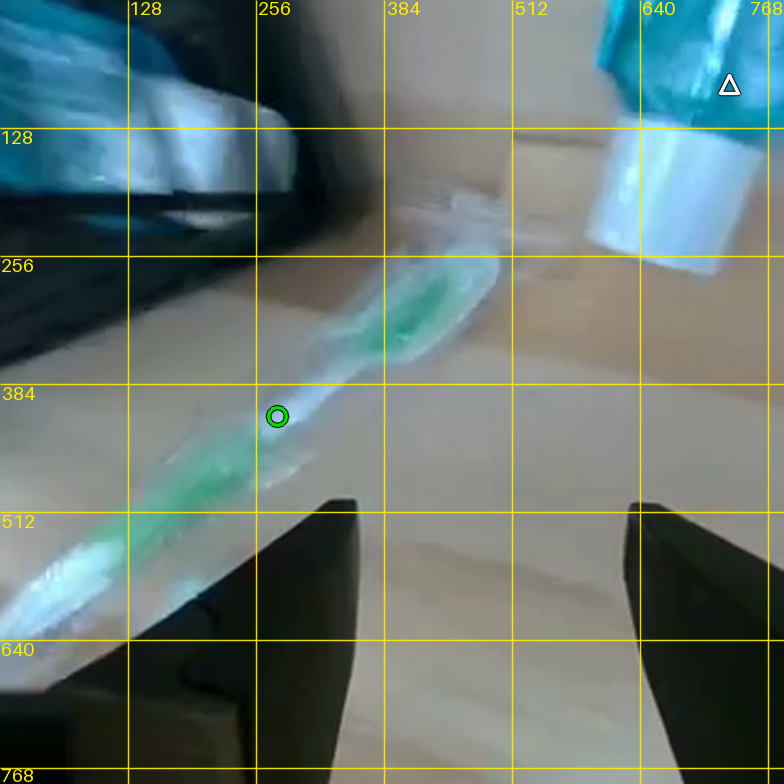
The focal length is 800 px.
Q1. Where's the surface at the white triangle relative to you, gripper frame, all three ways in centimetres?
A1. 3.6 centimetres right / 5.8 centimetres up / 3.3 centimetres forward.

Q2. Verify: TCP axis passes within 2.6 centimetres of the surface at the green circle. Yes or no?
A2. No.

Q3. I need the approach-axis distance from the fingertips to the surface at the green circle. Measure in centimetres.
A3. Approximately 7.1 centimetres.

